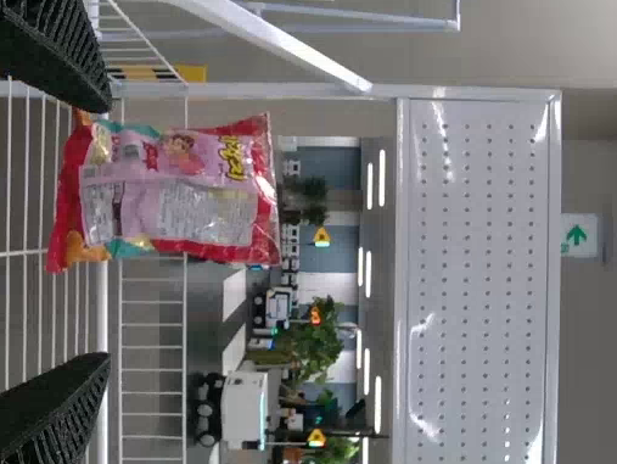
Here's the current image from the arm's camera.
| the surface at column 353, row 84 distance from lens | 20.0 in |
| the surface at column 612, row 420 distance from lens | 94.4 in |
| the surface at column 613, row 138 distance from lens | 87.5 in |
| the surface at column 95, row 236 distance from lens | 17.4 in |
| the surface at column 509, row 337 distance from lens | 22.0 in |
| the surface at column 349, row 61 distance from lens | 61.2 in |
